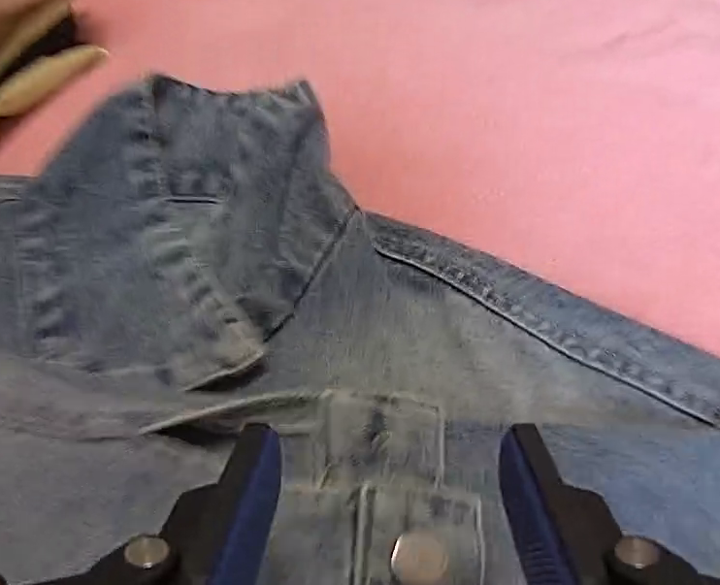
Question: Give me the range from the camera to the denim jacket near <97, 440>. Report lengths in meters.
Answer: 0.169 m

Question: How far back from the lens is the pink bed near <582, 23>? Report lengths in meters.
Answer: 0.425 m

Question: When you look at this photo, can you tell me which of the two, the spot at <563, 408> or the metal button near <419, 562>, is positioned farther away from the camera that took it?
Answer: The spot at <563, 408>

